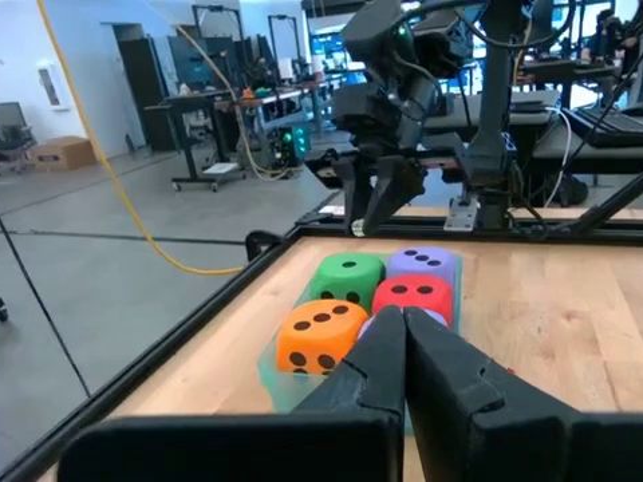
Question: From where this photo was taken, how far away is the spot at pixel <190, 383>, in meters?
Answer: 0.500 m

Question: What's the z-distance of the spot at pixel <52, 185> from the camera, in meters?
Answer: 5.705 m

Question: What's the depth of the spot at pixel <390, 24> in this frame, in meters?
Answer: 0.402 m

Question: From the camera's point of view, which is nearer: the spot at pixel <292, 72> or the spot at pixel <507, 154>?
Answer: the spot at pixel <507, 154>

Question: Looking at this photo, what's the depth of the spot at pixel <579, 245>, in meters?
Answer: 0.671 m

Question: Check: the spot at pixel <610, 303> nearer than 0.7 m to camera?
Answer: yes

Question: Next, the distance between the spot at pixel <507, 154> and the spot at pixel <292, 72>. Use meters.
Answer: 5.103 m

